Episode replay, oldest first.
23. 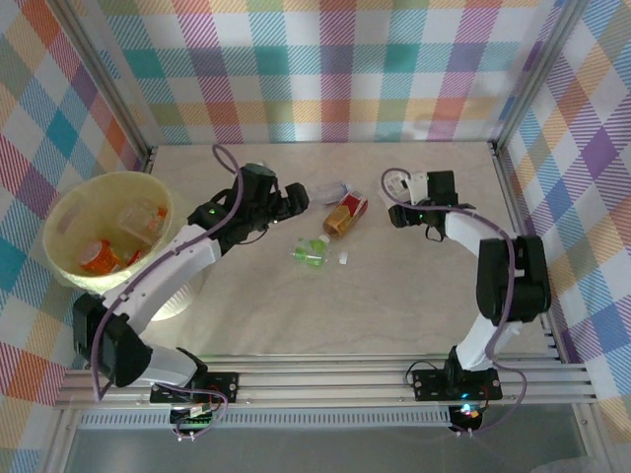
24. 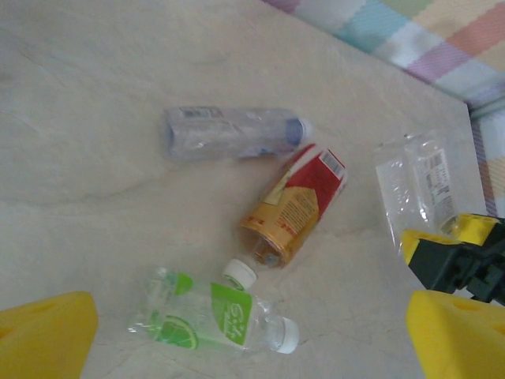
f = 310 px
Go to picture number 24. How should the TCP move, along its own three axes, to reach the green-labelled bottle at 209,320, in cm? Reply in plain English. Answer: 3 centimeters to the left, 13 centimeters down and 11 centimeters forward, gripper frame.
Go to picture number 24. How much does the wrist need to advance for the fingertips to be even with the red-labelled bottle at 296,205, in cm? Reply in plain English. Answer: 21 centimeters more.
